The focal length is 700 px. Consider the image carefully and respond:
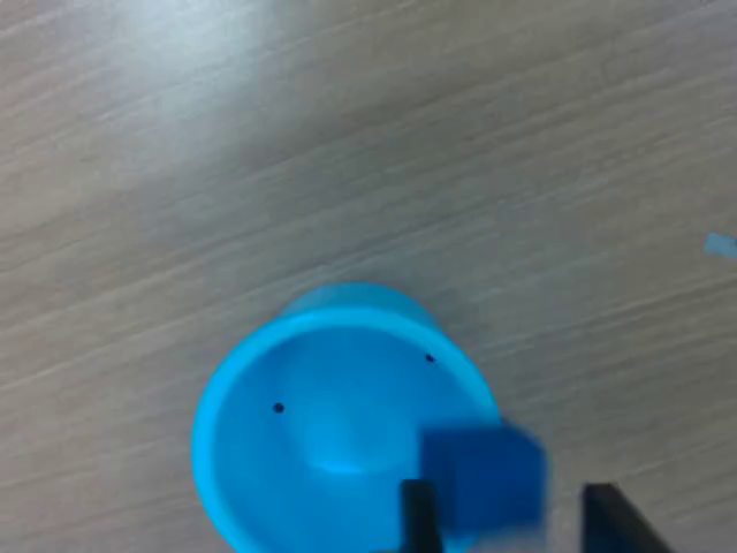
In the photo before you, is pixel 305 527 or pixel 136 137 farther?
pixel 136 137

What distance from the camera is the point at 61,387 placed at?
298mm

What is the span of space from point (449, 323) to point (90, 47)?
17.6 cm

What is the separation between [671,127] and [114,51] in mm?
214

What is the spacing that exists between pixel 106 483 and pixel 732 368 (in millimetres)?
269

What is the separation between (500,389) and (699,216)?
10.5 centimetres

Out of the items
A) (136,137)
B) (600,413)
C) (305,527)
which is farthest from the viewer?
(600,413)

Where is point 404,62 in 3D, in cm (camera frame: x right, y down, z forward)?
(1.4, -8.2, 26.8)

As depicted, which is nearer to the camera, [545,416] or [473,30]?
[473,30]

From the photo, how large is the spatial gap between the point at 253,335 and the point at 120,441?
0.123 m

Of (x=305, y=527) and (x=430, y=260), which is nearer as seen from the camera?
(x=305, y=527)

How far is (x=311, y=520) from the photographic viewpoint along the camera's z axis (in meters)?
0.261

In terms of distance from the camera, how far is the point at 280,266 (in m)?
0.286

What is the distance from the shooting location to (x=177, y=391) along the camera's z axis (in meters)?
0.298

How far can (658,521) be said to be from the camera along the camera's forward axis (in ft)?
1.015

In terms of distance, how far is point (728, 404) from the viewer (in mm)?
297

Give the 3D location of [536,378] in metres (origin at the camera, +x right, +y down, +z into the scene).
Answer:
(0.071, 0.042, 0.296)

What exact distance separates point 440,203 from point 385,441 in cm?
10.2

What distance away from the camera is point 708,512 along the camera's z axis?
30.8 cm

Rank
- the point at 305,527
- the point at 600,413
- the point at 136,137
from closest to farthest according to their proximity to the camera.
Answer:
the point at 305,527
the point at 136,137
the point at 600,413

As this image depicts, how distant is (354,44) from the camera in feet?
0.876

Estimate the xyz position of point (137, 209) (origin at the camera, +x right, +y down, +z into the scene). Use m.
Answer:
(-0.091, -0.028, 0.282)

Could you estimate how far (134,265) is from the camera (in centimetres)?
28.7
